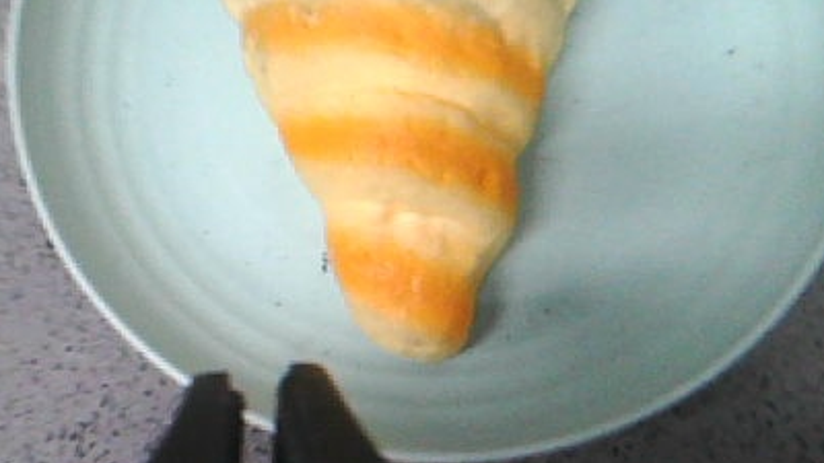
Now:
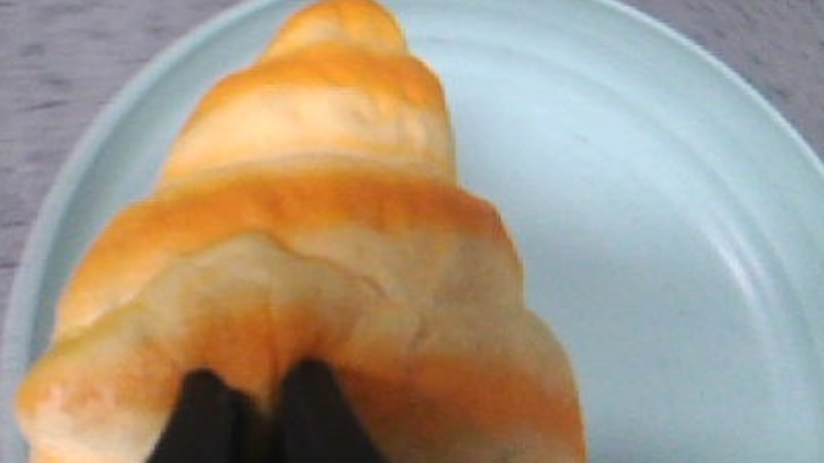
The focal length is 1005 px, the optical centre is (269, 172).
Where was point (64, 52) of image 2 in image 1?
out of view
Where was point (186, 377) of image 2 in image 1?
moved
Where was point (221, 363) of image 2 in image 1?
moved
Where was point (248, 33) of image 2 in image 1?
out of view
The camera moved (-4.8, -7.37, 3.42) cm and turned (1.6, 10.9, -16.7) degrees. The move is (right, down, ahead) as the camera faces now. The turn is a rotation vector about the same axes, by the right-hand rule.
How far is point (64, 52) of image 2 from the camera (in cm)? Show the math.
In image 1: out of view, so can't triangulate
Depth by eye ≈ 25.3 cm
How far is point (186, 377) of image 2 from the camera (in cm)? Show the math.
In image 1: it moved, so can't triangulate
Depth by eye ≈ 11.1 cm
